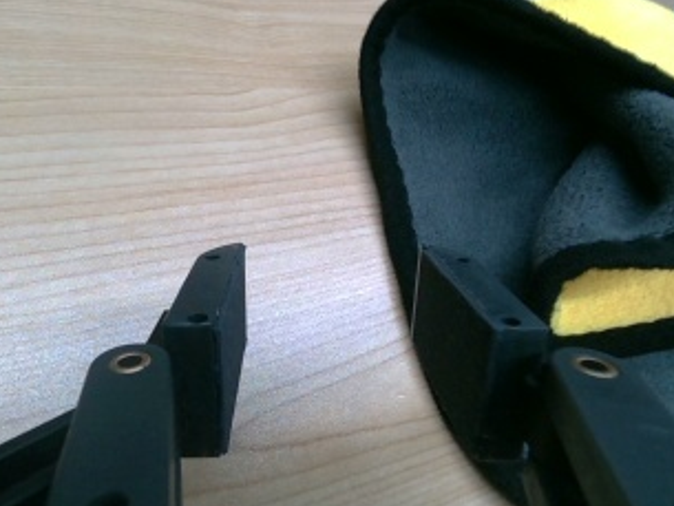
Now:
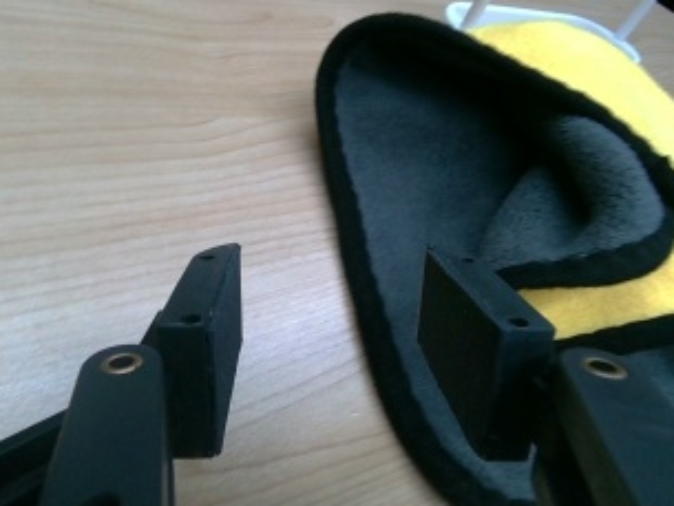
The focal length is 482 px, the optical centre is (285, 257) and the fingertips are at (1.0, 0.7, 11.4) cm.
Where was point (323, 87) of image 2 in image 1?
[369, 57]
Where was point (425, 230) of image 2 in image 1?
[472, 209]
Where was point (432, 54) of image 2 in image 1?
[486, 23]
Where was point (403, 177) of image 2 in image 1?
[449, 154]
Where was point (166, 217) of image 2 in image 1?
[205, 186]
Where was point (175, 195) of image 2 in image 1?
[214, 164]
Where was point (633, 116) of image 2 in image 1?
out of view
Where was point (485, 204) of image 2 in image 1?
[536, 184]
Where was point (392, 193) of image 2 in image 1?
[437, 170]
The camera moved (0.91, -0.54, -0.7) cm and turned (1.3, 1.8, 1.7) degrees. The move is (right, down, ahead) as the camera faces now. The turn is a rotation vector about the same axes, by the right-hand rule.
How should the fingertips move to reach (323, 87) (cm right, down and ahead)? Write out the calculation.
Same point in image 1: (369, 57)
Lens distortion: small
Corrected for the turn = (369, 57) rotated by (-1.3, -1.8, -1.7) degrees = (347, 68)
Parallax in x = 347 − 323 = 24 px
Pixels from centre = 347 − 285 = 62 px
Depth = (focal length × move right − pixels from centre × move ahead) / parallax = (482 × 0.91 − 62 × (-0.7)) / 24 = (438.62 − (-43.4)) / 24 = 482.02 / 24 = 20.1 cm
Right of the camera = (x − centre x) × depth / focal length = (323 − 285) × 20.1 / 482 = 1.6 cm
Down from the camera = (y − centre y) × depth / focal length = (87 − 257) × 20.1 / 482 = -7.1 cm
Offset = (right, down, depth) − fingertips = (1.6, -7.1, 20.1) − (1.0, 0.7, 11.4) = (0.6, -7.8, 8.7) cm
Between the fingers? no
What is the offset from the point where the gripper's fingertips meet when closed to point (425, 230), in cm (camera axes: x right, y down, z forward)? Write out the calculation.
Same point in image 1: (472, 209)
Lens distortion: small
Corrected for the turn = (472, 209) rotated by (-1.3, -1.8, -1.7) degrees = (453, 215)
Parallax in x = 453 − 425 = 28 px
Pixels from centre = 453 − 285 = 168 px
Depth = (focal length × move right − pixels from centre × move ahead) / parallax = (482 × 0.91 − 168 × (-0.7)) / 28 = (438.62 − (-117.6)) / 28 = 556.22 / 28 = 19.9 cm
Right of the camera = (x − centre x) × depth / focal length = (425 − 285) × 19.9 / 482 = 5.8 cm
Down from the camera = (y − centre y) × depth / focal length = (230 − 257) × 19.9 / 482 = -1.1 cm
Offset = (right, down, depth) − fingertips = (5.8, -1.1, 19.9) − (1.0, 0.7, 11.4) = (4.8, -1.8, 8.5) cm
Between the fingers? no
